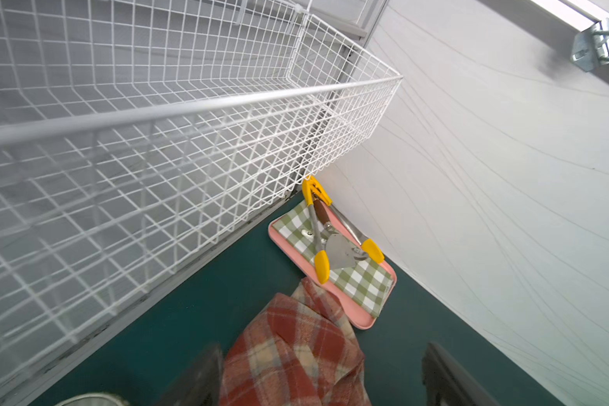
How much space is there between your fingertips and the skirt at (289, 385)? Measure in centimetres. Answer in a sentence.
Right now, the skirt at (289, 385) is 32.9 centimetres from the gripper tips.
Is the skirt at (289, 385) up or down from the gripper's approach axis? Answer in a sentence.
In the end effector's frame, the vertical direction toward the skirt at (289, 385) is down.
